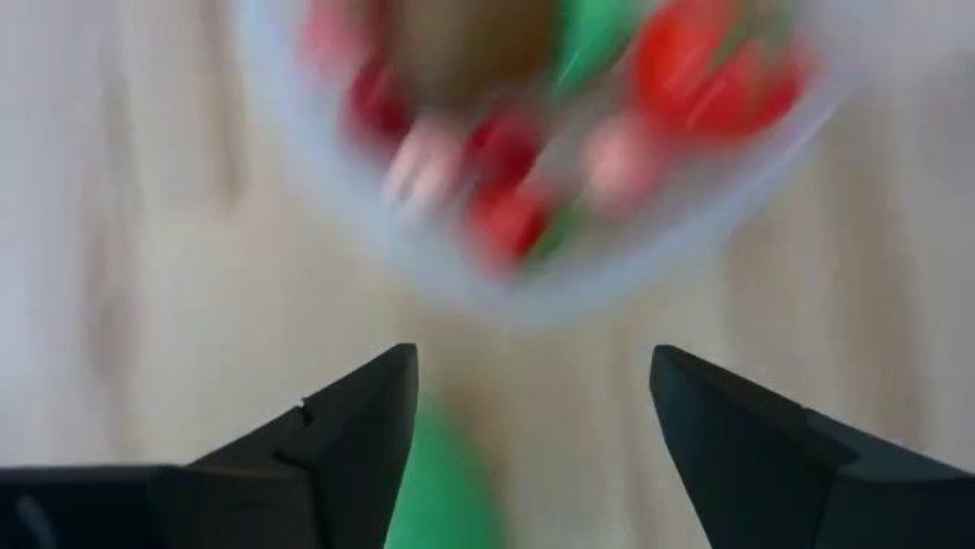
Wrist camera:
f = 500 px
The green elongated toy vegetable @ <437, 487> is located 130 mm from the end effector's fingertips.
